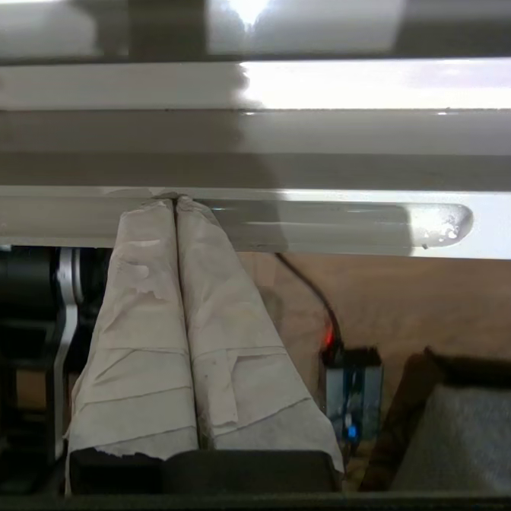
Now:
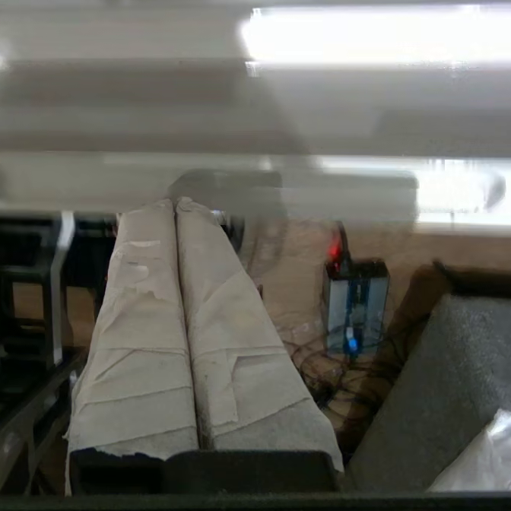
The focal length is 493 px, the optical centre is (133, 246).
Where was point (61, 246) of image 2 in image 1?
[65, 341]
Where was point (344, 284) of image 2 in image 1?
[340, 372]
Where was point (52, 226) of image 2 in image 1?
[56, 321]
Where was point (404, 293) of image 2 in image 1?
[399, 382]
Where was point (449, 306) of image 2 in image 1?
[443, 398]
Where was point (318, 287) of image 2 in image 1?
[315, 374]
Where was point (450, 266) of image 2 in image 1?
[441, 354]
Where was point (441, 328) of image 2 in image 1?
[437, 419]
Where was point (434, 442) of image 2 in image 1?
out of view
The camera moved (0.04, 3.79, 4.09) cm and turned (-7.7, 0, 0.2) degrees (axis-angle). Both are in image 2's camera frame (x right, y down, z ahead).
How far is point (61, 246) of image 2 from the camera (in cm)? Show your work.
Match in image 1: (65, 341)
Lens distortion: small
Corrected for the turn = (65, 341) rotated by (7.7, 0, -0.2) degrees = (66, 274)
Shift in y = 274 - 246 = 28 px
Pixels from centre = 274 - 246 = 28 px
Depth = (focal length × move down - pixels from centre × move ahead) / shift = (493 × 3.79 - 28 × 4.09) / 28 = (1868.47 - 114.52) / 28 = 1753.95 / 28 = 62.6 cm
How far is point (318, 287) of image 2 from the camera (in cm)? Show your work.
Match in image 1: (315, 374)
Lens distortion: small
Corrected for the turn = (315, 374) rotated by (7.7, 0, -0.2) degrees = (311, 305)
Shift in y = 305 - 287 = 18 px
Pixels from centre = 305 - 246 = 59 px
Depth = (focal length × move down - pixels from centre × move ahead) / shift = (493 × 3.79 - 59 × 4.09) / 18 = (1868.47 - 241.31) / 18 = 1627.16 / 18 = 90.4 cm
